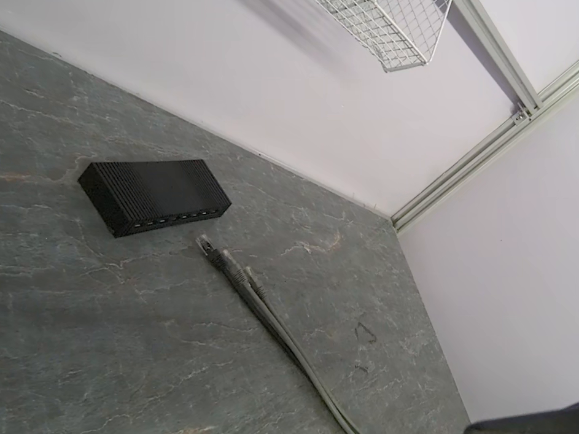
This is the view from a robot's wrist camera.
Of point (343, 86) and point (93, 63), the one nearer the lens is point (93, 63).
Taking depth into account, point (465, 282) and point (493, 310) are 85 mm apart.
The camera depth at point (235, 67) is 643 mm.
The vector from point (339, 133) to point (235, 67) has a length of 211 mm.
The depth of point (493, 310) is 756 mm.
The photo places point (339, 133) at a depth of 767 mm.
